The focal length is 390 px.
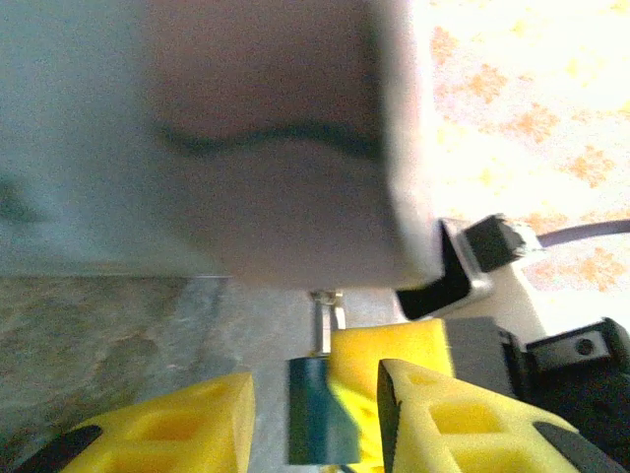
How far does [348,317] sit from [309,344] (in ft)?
0.305

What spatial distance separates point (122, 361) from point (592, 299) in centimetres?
62.2

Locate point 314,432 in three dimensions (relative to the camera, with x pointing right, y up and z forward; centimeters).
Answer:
(0.1, -4.5, 8.9)

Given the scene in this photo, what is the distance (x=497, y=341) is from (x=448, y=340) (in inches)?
1.02

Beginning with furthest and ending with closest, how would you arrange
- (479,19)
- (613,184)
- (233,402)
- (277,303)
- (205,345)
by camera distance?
(479,19)
(613,184)
(277,303)
(205,345)
(233,402)

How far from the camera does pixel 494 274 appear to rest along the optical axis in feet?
0.573

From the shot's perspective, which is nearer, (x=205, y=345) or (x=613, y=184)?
(x=205, y=345)

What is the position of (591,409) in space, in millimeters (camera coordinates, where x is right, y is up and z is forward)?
(89, -54, 121)

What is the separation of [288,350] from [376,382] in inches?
3.92

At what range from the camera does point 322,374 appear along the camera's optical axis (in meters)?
0.097

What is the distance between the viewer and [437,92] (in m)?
0.605

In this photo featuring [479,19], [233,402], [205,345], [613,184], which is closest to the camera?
[233,402]

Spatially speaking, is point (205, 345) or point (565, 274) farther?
point (565, 274)

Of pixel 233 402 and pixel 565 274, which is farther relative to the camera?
pixel 565 274

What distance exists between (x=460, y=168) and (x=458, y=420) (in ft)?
1.895

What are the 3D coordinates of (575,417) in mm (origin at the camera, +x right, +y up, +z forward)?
(85, -58, 123)

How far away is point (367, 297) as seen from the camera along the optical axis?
0.385 meters

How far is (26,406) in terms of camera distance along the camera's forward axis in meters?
0.072

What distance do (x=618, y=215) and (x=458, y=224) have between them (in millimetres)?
487

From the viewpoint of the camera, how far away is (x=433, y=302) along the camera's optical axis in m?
0.184

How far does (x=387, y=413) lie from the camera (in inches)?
3.16

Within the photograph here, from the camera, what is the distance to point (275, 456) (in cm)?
17.0

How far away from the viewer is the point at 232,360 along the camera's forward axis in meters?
0.142
